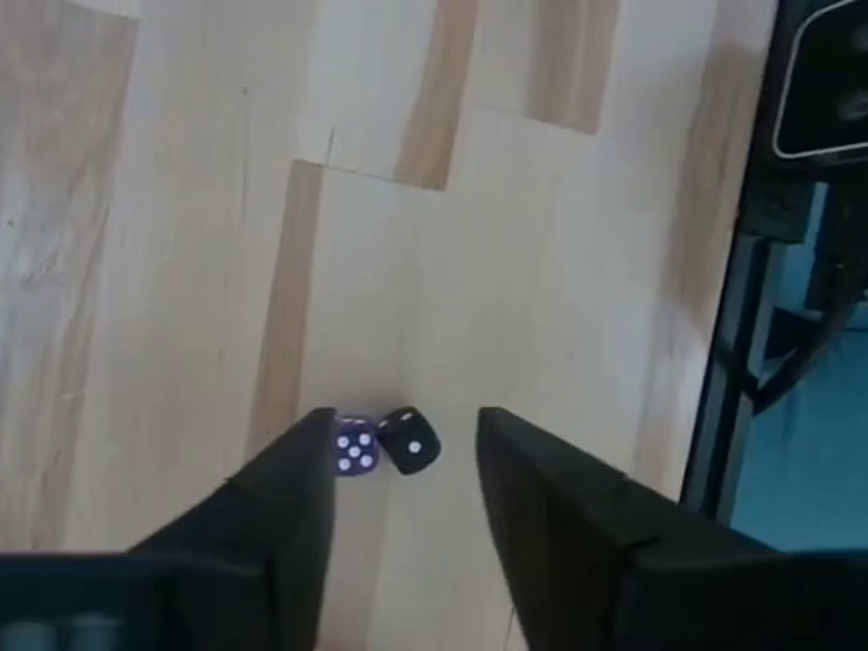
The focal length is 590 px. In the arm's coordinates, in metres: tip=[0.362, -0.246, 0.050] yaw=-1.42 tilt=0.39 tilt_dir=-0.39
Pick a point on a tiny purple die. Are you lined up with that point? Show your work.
Tiny purple die: pixel (358, 449)
Where the gripper would land: (355, 395)
Gap right in the image: about -0.001 m
Gap up in the image: about -0.013 m
Image right, in the arm's axes = (cos(yaw), sin(yaw)) = (cos(-1.42), sin(-1.42)) = (0.150, -0.989)
Image up, in the arm's axes = (-sin(yaw), cos(yaw)) = (0.989, 0.150)
Move = gap right * image right + gap up * image up = -0.001 * (0.150, -0.989) + (-0.013) * (0.989, 0.150) = (-0.013, -0.001) m
New position = tip + move = (0.362, -0.246) + (-0.013, -0.001) = (0.349, -0.247) m
Distance to move = sqrt((-0.013)^2 + (-0.001)^2) = 0.013 m
Lined up (within 0.02 m)? 0.013 < 0.02, so yes
